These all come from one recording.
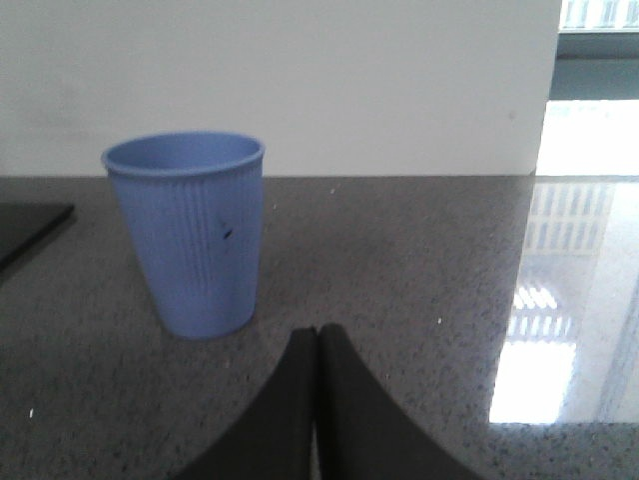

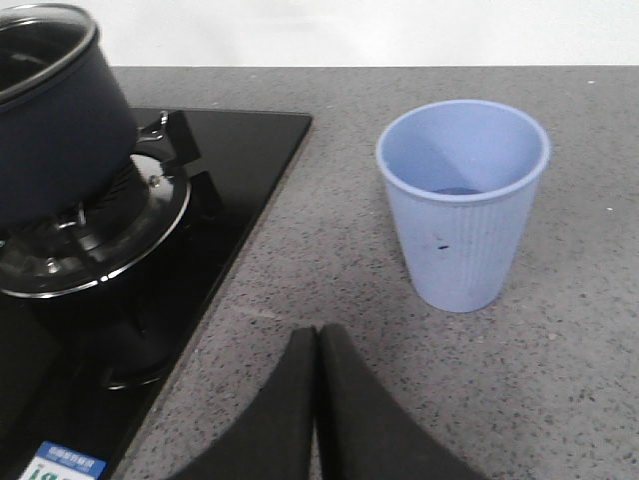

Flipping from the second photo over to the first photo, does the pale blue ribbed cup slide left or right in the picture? Left.
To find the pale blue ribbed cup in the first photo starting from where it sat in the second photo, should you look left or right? Left.
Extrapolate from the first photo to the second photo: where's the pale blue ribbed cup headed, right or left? Right.
